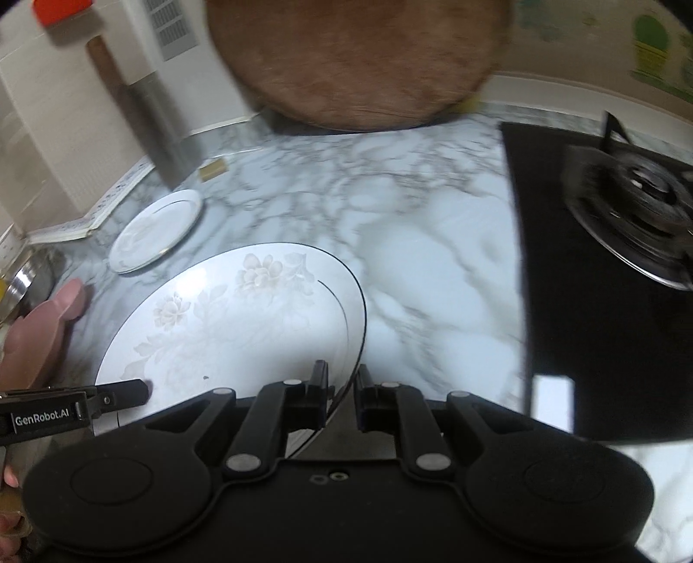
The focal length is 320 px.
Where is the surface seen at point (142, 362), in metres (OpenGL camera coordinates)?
(-0.131, -0.045, -0.183)

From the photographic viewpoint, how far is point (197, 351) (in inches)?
7.55

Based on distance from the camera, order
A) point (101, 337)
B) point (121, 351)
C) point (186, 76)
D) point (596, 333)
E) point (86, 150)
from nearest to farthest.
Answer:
point (596, 333)
point (121, 351)
point (101, 337)
point (86, 150)
point (186, 76)

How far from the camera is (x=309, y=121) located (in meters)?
0.40

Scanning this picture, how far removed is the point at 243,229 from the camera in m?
0.32

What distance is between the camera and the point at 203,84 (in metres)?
0.38

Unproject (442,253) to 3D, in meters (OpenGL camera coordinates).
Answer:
(0.079, 0.031, -0.240)

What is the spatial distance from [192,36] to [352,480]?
52.7cm

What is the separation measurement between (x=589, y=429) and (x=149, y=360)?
27.3 centimetres

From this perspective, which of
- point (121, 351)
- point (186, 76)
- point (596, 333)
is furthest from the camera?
point (186, 76)

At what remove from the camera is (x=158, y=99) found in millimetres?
377

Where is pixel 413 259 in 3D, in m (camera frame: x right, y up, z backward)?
(0.056, 0.027, -0.243)

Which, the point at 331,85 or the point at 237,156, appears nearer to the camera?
the point at 331,85

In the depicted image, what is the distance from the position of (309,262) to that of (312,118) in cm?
30.3

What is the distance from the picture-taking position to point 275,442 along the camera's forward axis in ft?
0.21

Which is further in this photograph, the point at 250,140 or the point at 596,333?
the point at 250,140

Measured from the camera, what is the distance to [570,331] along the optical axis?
16.7 centimetres

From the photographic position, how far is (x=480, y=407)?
0.262 feet

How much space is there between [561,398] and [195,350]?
0.737ft

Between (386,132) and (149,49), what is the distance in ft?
1.33

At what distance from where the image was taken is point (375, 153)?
0.36m

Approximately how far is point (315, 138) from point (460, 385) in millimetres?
393

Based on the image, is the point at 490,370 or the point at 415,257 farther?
the point at 415,257
